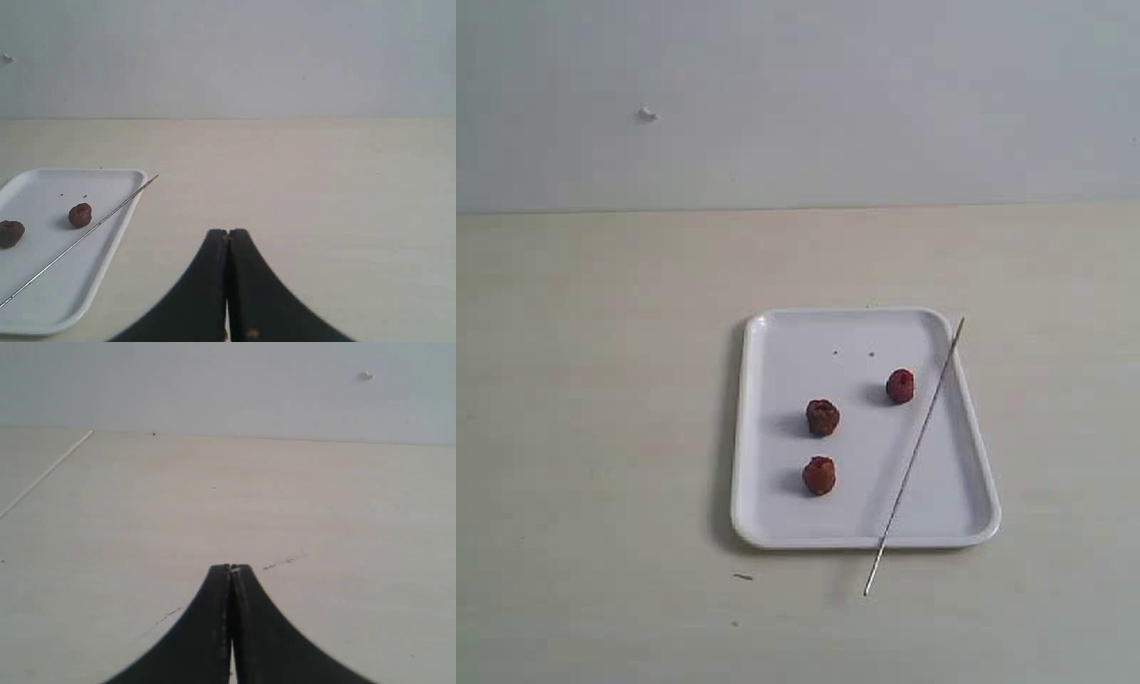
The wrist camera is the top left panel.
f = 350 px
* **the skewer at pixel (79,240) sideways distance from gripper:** 16.7 cm to the left.
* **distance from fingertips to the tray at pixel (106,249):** 31.3 cm.
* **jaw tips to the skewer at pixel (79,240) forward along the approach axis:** 24.9 cm.
